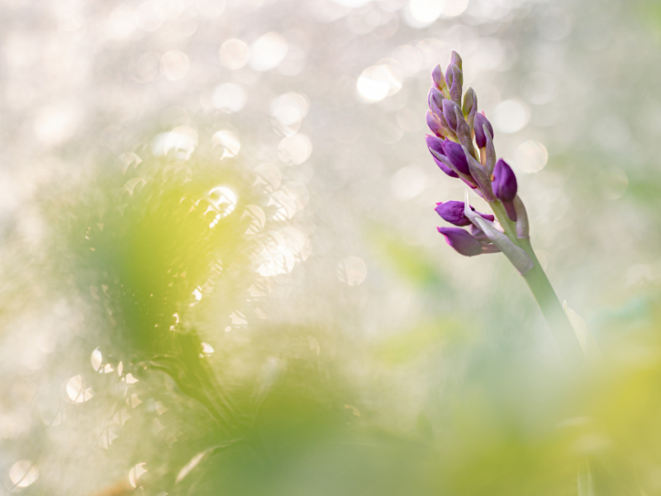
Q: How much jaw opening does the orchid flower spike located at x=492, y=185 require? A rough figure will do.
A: 17 millimetres.
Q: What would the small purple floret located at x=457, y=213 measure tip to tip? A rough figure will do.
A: 12 millimetres.
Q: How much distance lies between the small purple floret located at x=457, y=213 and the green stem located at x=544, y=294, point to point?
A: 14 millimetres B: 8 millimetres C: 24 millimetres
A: C
